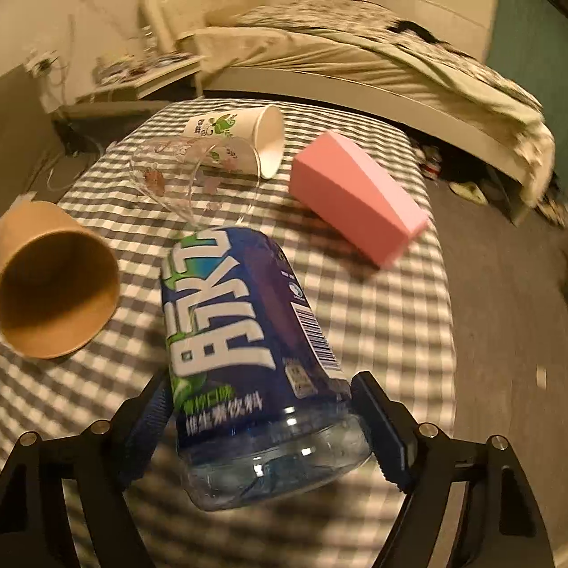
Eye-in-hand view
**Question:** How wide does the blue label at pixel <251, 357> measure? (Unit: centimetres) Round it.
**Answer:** 6cm

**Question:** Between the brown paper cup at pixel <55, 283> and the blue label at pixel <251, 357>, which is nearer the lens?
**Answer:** The blue label

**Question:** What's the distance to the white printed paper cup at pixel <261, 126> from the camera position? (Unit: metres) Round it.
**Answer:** 0.20m

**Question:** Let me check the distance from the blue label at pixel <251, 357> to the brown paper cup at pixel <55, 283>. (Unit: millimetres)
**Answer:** 196mm

